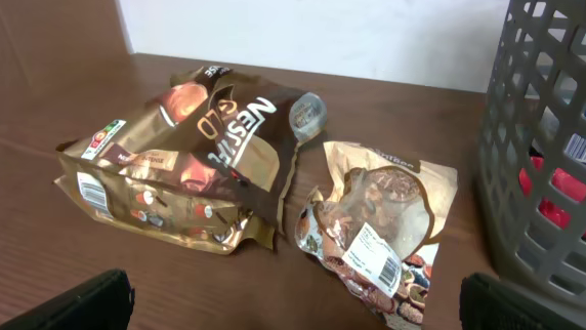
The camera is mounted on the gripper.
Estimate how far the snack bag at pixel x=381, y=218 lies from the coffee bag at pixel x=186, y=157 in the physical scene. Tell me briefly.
7.0 inches
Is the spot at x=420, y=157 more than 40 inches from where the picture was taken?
nope
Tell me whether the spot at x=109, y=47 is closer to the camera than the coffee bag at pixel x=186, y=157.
nope
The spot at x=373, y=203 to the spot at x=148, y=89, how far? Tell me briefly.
Approximately 17.4 inches.
